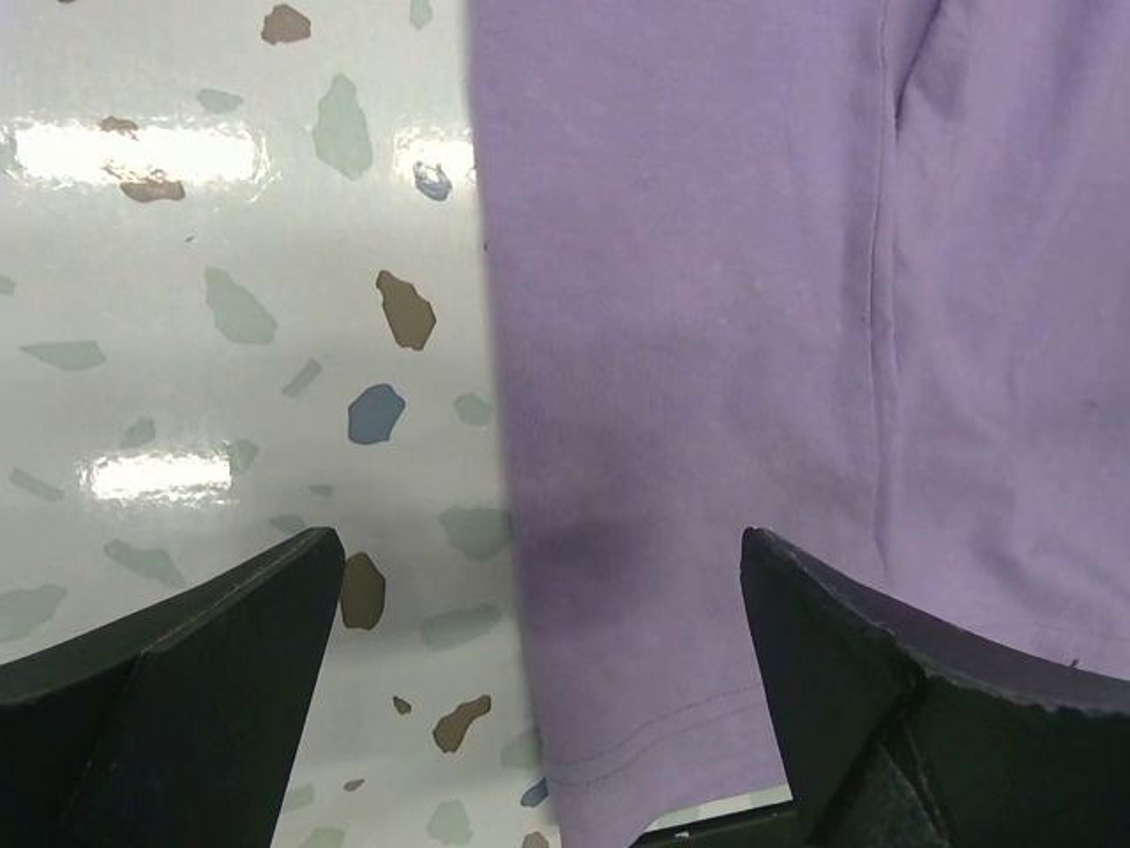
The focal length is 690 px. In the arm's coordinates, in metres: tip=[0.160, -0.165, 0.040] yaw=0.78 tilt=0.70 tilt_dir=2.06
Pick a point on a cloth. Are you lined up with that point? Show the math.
Cloth: at (809, 248)
Where the gripper would land if lowered straight down: (514, 503)
Gap right in the picture ~ 0.082 m
Gap up in the picture ~ 0.067 m
Picture right, in the arm's axes = (cos(yaw), sin(yaw)) = (cos(0.78), sin(0.78)) = (0.711, 0.703)
Picture up, in the arm's axes = (-sin(yaw), cos(yaw)) = (-0.703, 0.711)
Move = gap right * picture right + gap up * picture up = 0.082 * (0.711, 0.703) + 0.067 * (-0.703, 0.711) = (0.011, 0.105) m
Goal = tip + move = (0.160, -0.165) + (0.011, 0.105) = (0.171, -0.060) m
Distance to move = sqrt(0.011**2 + 0.105**2) = 0.106 m
Lined up (within 0.02 m)? 0.106 >= 0.02, so no
